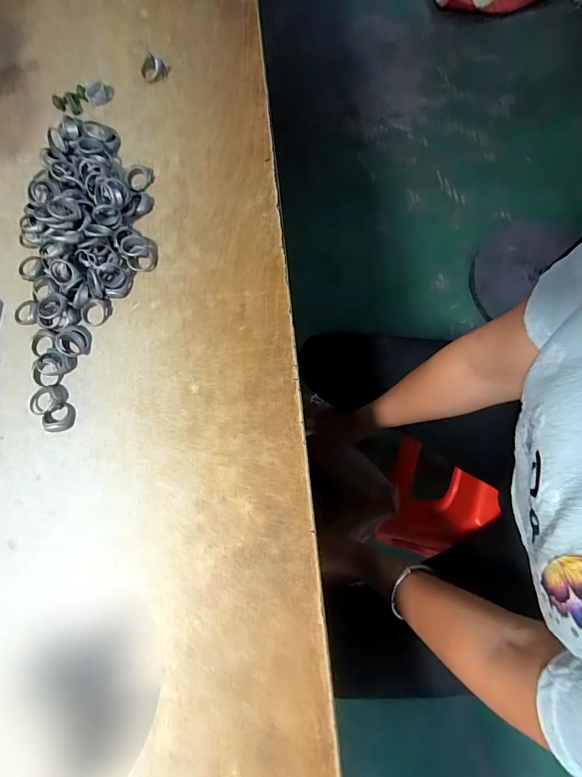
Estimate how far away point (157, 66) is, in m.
0.394
